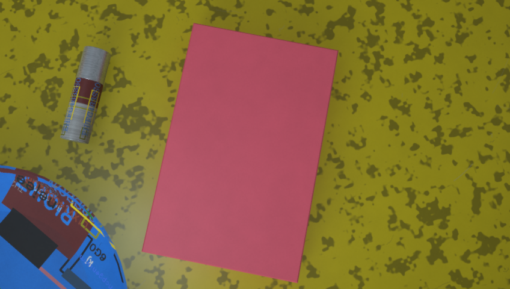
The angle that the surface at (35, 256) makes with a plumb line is 90 degrees.
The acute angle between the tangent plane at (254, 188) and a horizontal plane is 0 degrees.
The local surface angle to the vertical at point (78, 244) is 69 degrees.
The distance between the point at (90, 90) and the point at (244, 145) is 11.0cm.
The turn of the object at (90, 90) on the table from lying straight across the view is 79 degrees.
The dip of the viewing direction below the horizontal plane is 82 degrees.
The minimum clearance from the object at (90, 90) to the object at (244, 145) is 5.4cm.
